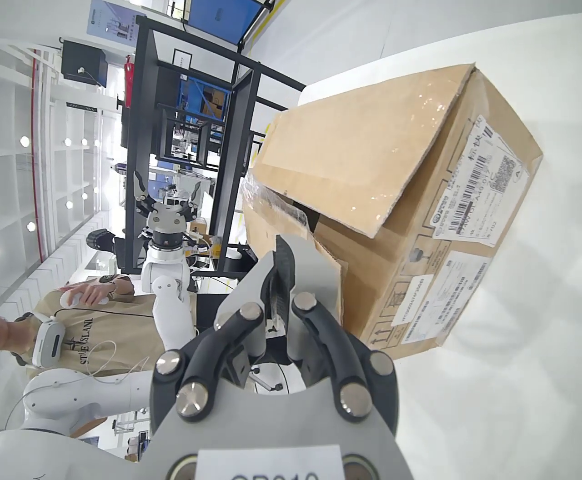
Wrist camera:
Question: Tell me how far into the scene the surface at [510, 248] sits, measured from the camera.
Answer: I'd estimate 21.2 centimetres.

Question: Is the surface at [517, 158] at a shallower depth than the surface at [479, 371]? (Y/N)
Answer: Y

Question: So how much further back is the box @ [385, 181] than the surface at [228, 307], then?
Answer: The box @ [385, 181] is 6.4 centimetres farther back.

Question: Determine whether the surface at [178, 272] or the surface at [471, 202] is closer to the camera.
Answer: The surface at [471, 202] sits closer.

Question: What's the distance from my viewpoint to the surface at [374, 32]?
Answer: Around 123.7 centimetres.

